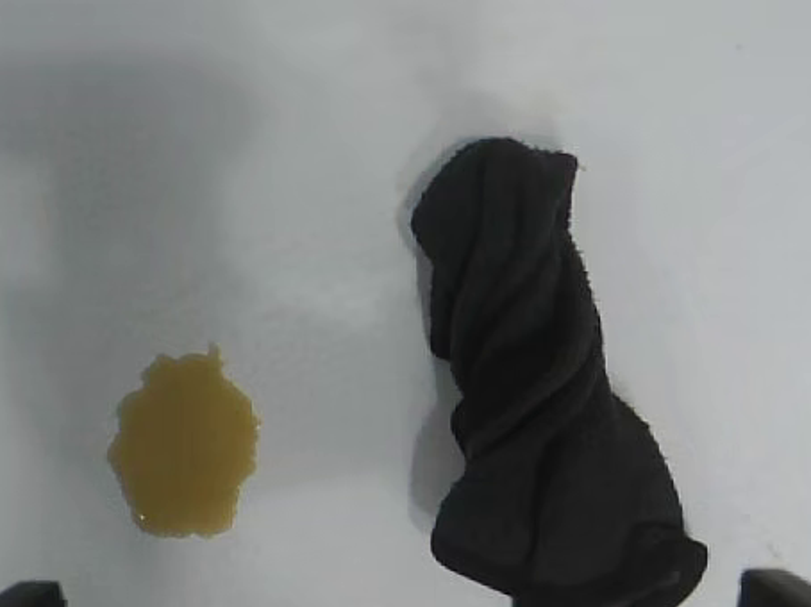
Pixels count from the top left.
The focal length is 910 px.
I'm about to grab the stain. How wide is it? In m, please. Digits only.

0.049

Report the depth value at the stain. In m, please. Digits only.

0.290

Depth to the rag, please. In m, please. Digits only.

0.236

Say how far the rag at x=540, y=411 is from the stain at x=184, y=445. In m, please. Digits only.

0.117

